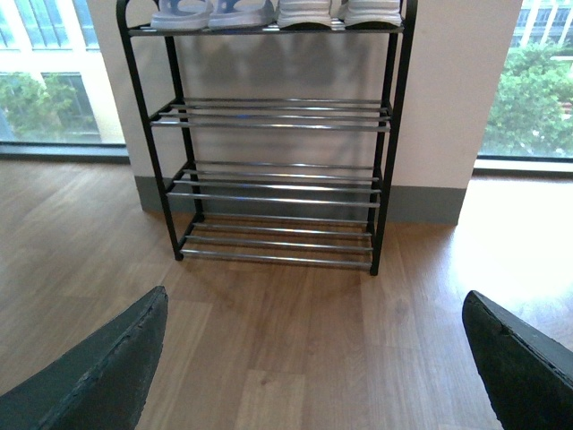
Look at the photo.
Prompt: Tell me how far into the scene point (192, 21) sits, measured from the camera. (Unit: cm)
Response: 61.4 cm

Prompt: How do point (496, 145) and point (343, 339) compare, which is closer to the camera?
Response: point (343, 339)

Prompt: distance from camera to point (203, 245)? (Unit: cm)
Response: 97.0 cm

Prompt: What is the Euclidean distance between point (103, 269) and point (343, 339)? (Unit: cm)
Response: 62.1 cm

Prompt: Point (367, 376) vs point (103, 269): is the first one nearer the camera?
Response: yes

